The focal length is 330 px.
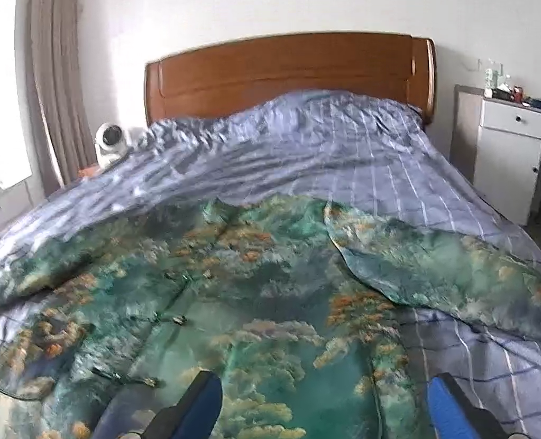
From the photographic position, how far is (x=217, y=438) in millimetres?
208

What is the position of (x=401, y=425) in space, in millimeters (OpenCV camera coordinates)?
(94, 151, 192)

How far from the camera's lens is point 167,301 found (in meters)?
0.40

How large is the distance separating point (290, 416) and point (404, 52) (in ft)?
6.44

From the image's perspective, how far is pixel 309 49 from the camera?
5.709ft

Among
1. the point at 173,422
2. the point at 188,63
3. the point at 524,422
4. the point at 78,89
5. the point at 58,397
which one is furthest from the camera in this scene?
the point at 78,89

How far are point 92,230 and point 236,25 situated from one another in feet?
5.84

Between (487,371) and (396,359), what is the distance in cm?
10.7

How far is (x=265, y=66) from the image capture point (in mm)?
1823

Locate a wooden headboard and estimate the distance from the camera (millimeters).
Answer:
(288, 74), 1811 millimeters

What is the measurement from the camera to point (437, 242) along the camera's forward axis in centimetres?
43.5

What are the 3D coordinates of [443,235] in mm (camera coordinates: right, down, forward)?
(261, 16, 447)

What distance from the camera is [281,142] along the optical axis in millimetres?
1421

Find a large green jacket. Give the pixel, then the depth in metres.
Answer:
(266, 301), 0.377 metres

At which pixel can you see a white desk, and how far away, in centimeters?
(514, 131), 130.2 centimeters

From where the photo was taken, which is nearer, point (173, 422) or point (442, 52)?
point (173, 422)

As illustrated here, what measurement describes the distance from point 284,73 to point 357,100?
1.642 ft

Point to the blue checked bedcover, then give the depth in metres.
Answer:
[531,395], 0.202 metres

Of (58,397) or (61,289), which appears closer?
(58,397)

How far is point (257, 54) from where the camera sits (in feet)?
5.95

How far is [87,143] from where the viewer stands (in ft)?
7.89
